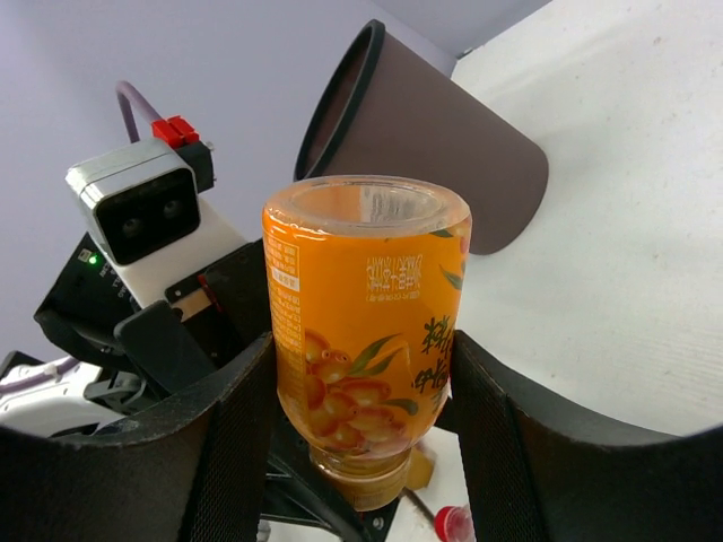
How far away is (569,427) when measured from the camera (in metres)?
0.067

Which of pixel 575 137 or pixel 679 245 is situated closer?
pixel 679 245

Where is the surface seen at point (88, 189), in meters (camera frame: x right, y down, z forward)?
(-0.106, -0.033, 0.165)

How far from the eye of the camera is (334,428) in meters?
0.126

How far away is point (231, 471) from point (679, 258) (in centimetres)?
37.0

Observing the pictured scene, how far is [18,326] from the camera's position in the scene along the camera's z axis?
654 mm

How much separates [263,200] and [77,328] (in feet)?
1.974

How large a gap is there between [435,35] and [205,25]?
43.6 cm

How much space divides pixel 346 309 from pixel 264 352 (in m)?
0.028

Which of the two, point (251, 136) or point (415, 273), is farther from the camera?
point (251, 136)

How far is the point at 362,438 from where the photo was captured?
0.414 feet

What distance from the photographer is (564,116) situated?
525 millimetres

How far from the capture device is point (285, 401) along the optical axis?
134 millimetres

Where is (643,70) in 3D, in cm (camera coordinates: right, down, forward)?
(27.4, -20.8, 44.0)

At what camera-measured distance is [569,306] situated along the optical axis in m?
0.416

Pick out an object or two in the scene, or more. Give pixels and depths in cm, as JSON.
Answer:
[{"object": "glossy orange bottle", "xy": [362, 305], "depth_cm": 11.0}]

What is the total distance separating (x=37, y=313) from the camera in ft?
0.768

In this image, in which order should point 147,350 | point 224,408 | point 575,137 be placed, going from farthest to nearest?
point 575,137
point 147,350
point 224,408
